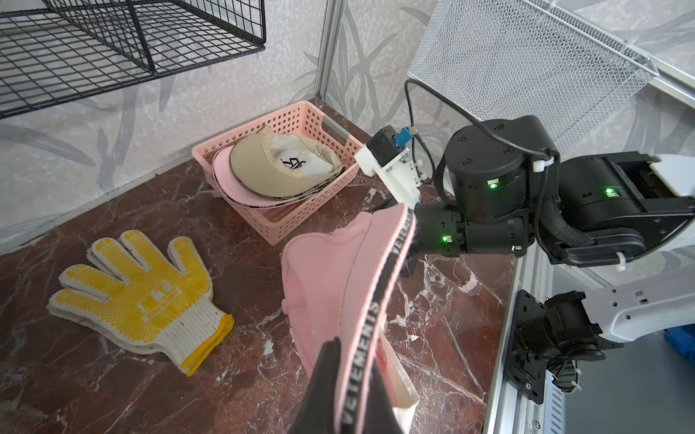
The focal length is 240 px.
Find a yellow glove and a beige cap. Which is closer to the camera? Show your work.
Yellow glove: at (141, 300), depth ≈ 34.5 cm
Beige cap: at (281, 165), depth ≈ 47.1 cm
Comparison: 34.5 < 47.1
Closer to the camera: yellow glove
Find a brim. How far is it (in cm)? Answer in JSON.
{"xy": [237, 193], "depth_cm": 38.7}
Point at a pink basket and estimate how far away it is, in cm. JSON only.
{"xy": [300, 118], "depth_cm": 60.7}
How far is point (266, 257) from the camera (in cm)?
44.3
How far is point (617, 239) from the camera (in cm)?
18.6
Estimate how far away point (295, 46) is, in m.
0.633
